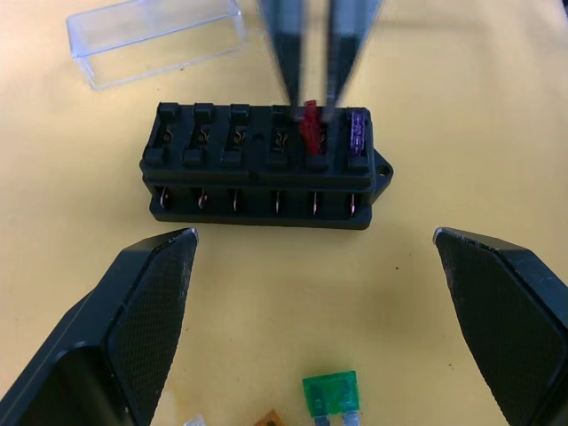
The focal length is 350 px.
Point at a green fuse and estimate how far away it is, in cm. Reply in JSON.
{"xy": [332, 394], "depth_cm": 10.6}
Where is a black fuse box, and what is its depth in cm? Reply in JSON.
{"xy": [227, 163], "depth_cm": 12.5}
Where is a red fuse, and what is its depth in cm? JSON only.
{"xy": [311, 122], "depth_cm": 12.4}
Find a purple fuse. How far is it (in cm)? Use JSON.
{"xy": [358, 117], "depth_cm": 13.0}
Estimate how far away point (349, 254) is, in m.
0.136
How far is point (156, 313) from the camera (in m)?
0.073
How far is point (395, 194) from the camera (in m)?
0.145
